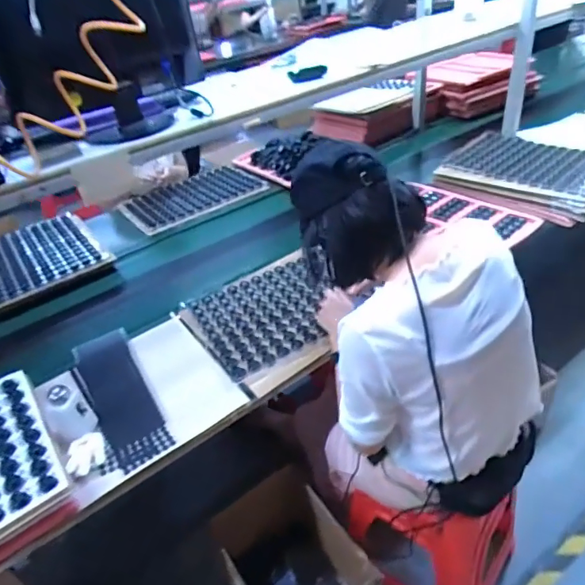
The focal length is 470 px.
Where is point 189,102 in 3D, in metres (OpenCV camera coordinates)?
(-0.239, -0.438, 1.089)

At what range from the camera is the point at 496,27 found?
62.15 inches

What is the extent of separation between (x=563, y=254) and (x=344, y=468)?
1.590 m

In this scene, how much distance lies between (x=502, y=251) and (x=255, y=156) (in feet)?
4.043

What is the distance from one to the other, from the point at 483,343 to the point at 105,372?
0.874 m

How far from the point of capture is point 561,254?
213.4 cm

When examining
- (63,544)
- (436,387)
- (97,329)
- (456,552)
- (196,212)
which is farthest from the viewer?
(196,212)

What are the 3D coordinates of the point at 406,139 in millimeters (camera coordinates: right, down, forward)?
(471, -635, 1952)

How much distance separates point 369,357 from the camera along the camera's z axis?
767 mm

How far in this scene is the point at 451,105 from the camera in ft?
6.903

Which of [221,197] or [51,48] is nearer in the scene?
[51,48]

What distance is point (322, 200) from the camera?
78.5 cm

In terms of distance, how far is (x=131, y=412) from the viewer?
1.179 m

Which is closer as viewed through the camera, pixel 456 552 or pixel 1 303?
pixel 456 552

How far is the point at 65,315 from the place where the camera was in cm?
141.0

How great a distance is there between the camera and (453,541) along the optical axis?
1.056 m

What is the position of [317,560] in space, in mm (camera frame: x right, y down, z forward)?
(70, 752, 1325)

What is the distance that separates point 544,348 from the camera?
220.2cm

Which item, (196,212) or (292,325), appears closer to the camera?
(292,325)

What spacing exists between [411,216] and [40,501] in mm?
801

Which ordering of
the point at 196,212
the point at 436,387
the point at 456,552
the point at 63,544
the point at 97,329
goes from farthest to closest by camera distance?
the point at 196,212
the point at 97,329
the point at 63,544
the point at 456,552
the point at 436,387

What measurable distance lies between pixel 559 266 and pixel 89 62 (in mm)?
2059

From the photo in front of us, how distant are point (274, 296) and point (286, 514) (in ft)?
2.034
